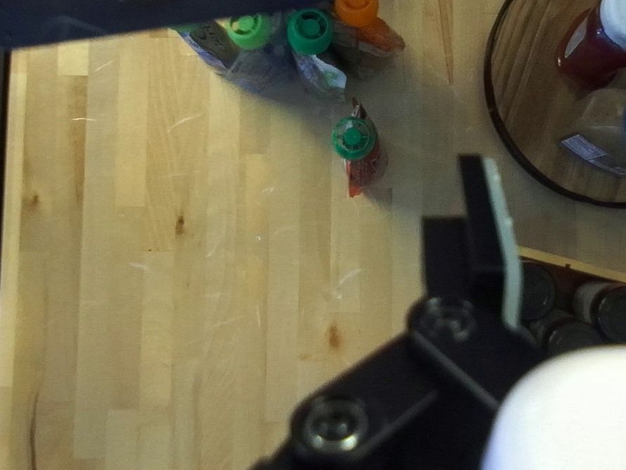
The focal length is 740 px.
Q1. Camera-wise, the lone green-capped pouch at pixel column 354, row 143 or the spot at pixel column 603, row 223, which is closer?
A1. lone green-capped pouch at pixel column 354, row 143

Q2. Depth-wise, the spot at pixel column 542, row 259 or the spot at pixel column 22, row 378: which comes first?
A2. spot at pixel column 542, row 259

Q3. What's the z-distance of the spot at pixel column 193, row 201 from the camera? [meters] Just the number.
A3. 0.695

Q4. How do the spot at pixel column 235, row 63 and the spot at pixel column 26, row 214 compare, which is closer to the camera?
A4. spot at pixel column 235, row 63

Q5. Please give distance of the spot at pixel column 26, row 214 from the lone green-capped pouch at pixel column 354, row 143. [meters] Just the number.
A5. 0.340

